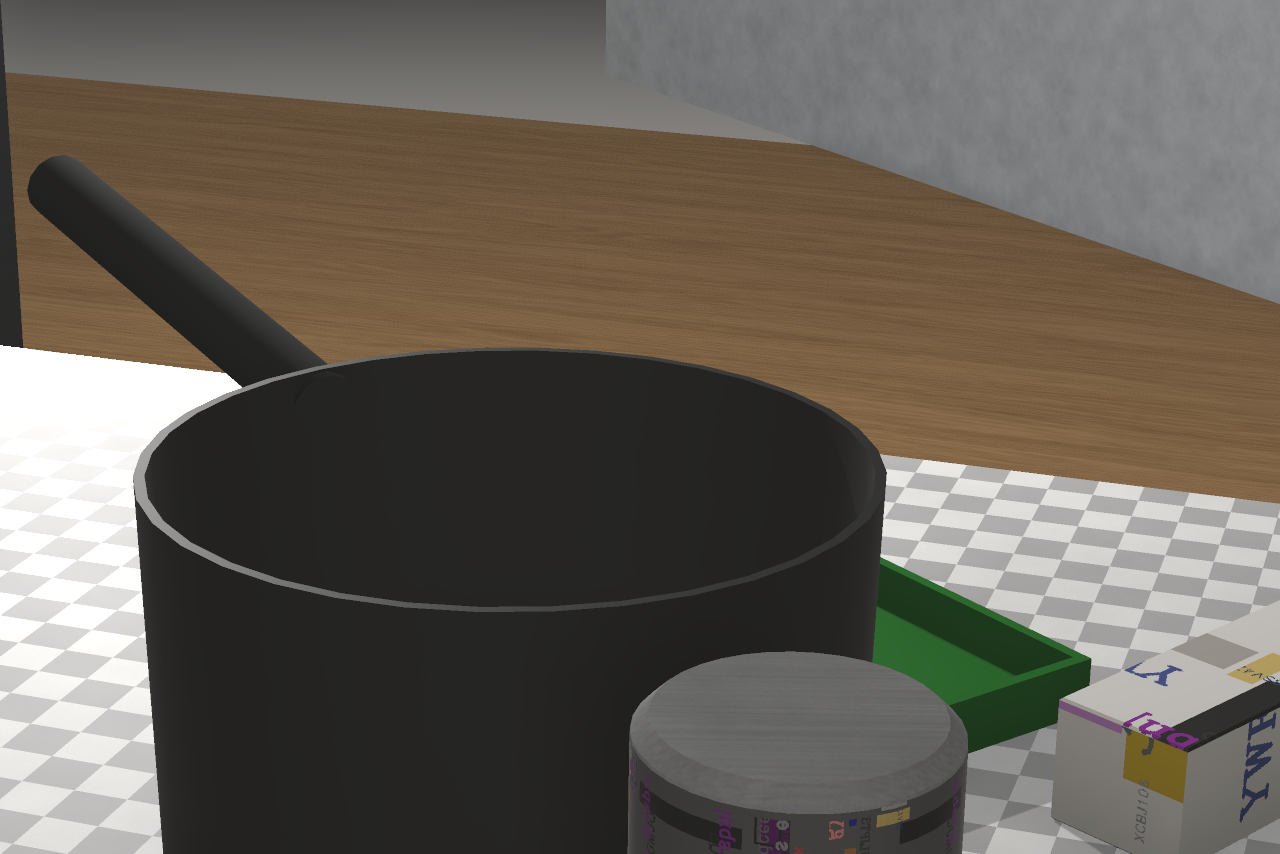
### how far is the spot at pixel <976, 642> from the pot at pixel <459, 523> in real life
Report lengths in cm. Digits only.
17.7

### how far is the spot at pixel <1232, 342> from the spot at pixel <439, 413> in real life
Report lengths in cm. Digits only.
366.8

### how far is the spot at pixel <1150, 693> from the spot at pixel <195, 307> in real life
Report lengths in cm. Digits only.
31.0

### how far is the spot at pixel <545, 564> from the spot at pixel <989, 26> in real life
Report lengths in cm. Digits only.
432.9

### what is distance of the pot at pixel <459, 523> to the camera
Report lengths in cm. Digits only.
82.7

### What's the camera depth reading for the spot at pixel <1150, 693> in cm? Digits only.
76.9

